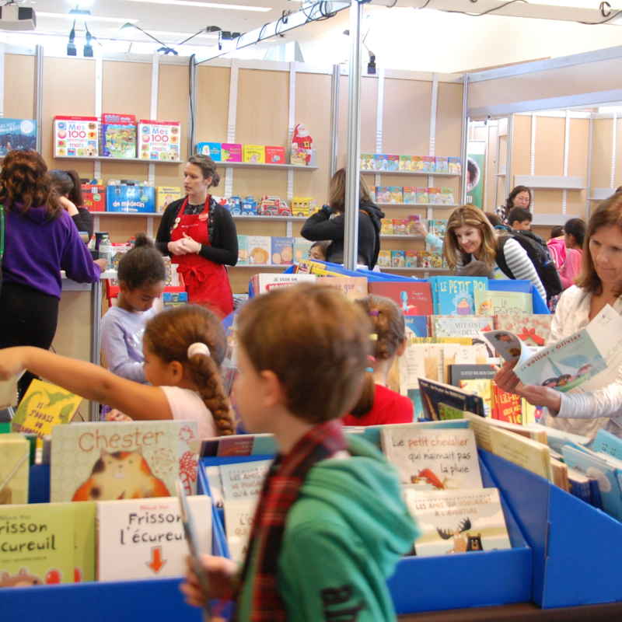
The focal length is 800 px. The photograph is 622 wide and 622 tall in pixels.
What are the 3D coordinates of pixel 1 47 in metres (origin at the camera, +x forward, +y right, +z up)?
(7.64, -2.95, 2.52)

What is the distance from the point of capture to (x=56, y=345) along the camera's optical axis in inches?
186

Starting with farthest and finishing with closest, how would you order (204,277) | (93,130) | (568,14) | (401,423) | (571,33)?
1. (571,33)
2. (93,130)
3. (568,14)
4. (204,277)
5. (401,423)

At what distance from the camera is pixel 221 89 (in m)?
8.38

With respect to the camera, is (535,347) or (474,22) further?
(474,22)

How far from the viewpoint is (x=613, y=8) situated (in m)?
5.96

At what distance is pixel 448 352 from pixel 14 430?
168 centimetres

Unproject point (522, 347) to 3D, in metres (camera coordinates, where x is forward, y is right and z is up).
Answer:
(2.26, 0.60, -0.10)

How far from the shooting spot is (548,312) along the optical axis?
151 inches

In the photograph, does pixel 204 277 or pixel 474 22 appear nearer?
pixel 204 277

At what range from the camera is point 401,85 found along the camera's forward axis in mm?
9102

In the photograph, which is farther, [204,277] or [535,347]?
[204,277]

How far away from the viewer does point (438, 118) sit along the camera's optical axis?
30.3 ft

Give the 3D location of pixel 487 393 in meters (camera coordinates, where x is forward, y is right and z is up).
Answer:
(3.12, 0.69, -0.32)

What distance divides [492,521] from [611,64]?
642cm

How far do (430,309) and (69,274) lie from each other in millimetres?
1928

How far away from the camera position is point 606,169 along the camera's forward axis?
11109 mm

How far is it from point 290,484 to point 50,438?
2.53 ft

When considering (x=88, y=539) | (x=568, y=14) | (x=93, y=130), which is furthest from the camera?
(x=93, y=130)

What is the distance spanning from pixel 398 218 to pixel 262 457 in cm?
756

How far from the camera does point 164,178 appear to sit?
8195mm

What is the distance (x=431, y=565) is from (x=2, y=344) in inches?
119

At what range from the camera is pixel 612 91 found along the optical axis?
7.10m
